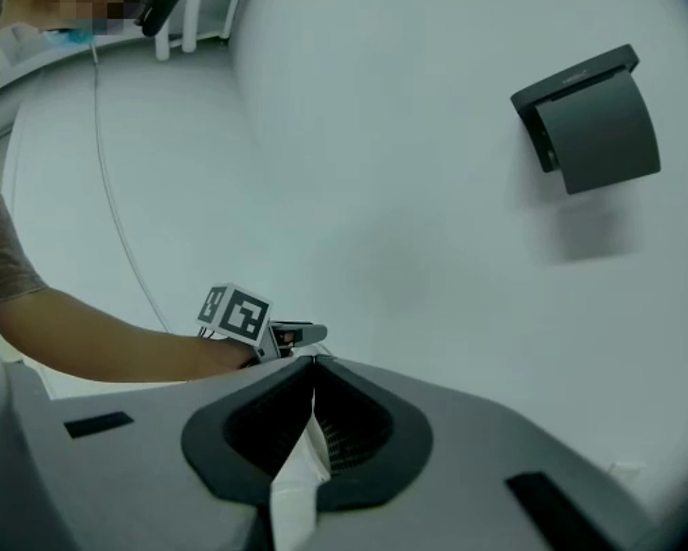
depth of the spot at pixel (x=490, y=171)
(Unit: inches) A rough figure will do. 12 in
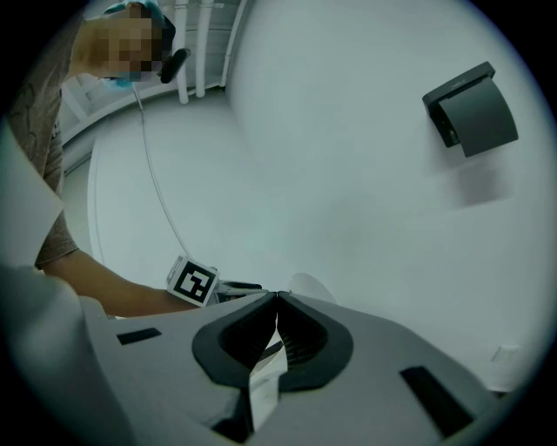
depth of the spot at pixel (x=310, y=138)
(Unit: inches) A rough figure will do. 20 in
